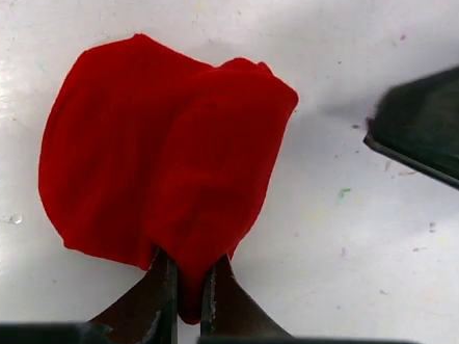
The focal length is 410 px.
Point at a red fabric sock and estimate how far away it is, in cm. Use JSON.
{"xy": [160, 143], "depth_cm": 12.5}
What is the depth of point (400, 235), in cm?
21.7
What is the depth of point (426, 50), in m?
0.203
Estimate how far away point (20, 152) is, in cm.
13.8
